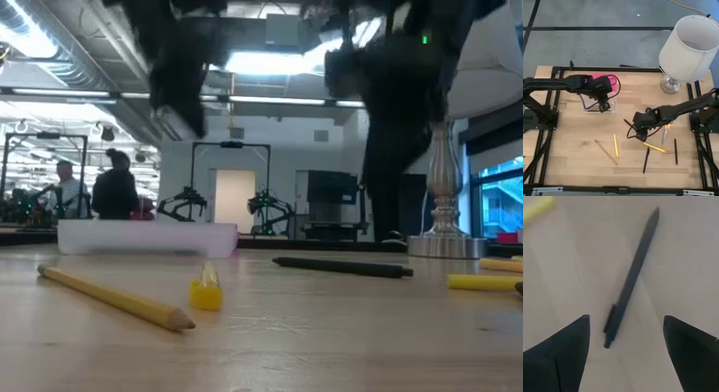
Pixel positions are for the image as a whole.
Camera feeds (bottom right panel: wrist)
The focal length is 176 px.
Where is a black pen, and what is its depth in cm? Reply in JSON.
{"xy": [631, 277], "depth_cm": 17.4}
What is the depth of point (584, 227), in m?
0.180
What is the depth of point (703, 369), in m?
0.066
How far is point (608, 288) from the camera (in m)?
0.177
